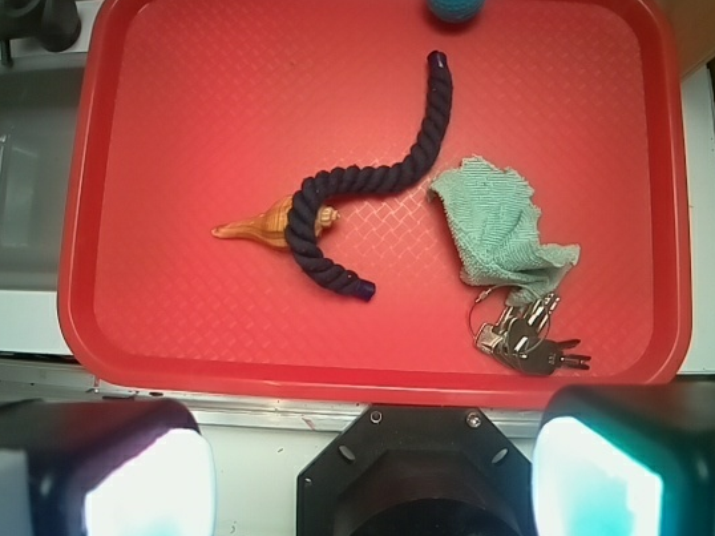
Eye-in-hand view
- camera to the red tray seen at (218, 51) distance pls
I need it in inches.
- Approximately 12.4 in.
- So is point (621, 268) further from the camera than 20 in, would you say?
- No.
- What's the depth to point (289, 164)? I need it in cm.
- Approximately 30.2 cm.
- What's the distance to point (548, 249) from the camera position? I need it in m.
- Approximately 0.268 m.
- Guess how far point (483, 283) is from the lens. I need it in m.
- Approximately 0.277 m.
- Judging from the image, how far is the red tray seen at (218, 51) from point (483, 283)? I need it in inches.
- Approximately 9.8 in.
